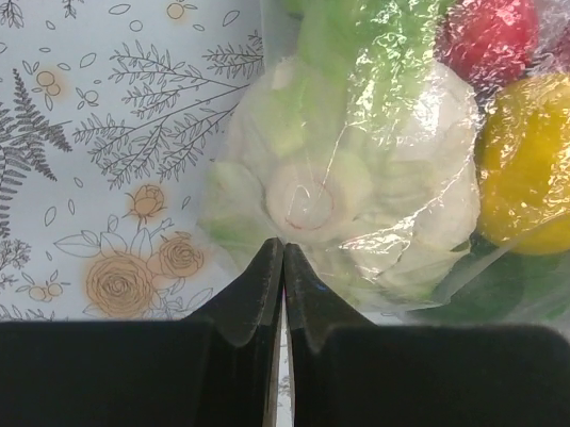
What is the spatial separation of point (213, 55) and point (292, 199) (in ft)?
0.379

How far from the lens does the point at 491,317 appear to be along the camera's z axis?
0.242 m

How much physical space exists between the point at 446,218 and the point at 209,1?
0.545 ft

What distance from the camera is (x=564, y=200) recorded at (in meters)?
0.172

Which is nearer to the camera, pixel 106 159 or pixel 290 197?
pixel 290 197

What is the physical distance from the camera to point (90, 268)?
0.821 ft

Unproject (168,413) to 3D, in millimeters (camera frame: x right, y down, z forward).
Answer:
(-8, 14, 30)

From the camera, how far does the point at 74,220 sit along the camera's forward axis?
242mm

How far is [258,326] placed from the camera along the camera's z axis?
0.076m

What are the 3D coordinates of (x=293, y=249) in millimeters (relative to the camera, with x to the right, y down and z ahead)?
(3, 11, 133)

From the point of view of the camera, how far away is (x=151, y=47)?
22.3cm

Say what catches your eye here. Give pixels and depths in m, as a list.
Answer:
- whitish cauliflower (338,170): 0.158 m

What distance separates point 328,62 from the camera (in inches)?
6.42

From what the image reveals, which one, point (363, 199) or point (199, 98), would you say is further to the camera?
point (199, 98)

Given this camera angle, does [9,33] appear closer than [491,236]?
No

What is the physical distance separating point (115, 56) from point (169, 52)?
0.029 meters

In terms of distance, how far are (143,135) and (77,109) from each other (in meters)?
0.037

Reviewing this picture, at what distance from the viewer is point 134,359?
3.2cm
